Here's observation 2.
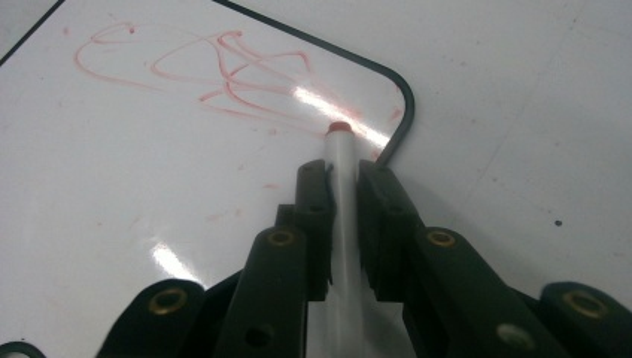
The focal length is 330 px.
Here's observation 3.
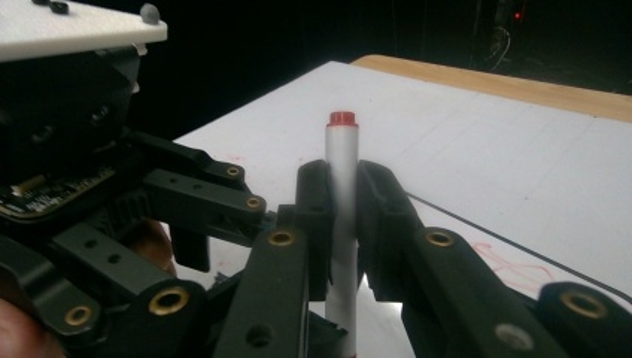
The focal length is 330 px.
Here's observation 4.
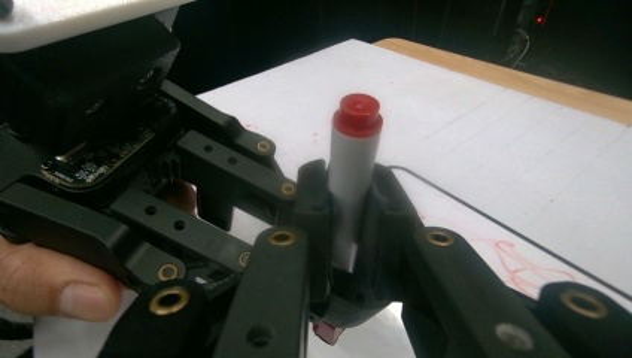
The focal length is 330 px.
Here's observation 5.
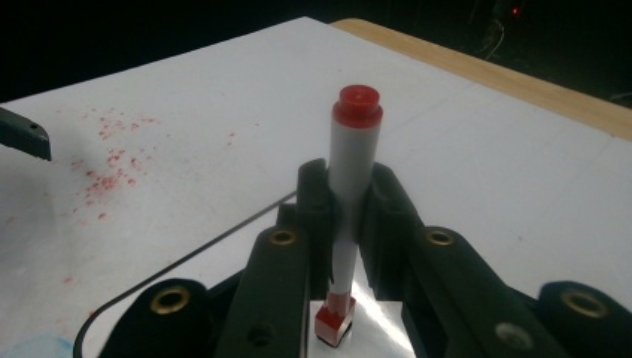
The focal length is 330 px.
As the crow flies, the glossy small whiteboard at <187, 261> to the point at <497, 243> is 17.5 centimetres.
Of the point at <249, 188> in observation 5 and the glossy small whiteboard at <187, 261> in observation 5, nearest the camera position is the glossy small whiteboard at <187, 261> in observation 5.
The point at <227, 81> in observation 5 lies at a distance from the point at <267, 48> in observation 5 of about 9.1 centimetres.
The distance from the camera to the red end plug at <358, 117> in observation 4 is 7.1 centimetres.
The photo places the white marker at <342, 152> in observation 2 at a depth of 9.8 centimetres.
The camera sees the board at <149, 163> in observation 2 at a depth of 13.5 centimetres.
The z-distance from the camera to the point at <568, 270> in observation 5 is 17.2 centimetres.
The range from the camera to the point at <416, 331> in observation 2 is 6.9 centimetres.
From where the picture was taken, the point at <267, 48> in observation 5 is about 39.8 centimetres away.
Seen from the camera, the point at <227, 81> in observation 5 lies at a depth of 33.7 centimetres.
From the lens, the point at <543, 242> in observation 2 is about 10.1 centimetres away.
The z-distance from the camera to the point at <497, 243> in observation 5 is 18.5 centimetres.
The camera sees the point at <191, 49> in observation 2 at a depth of 15.1 centimetres.
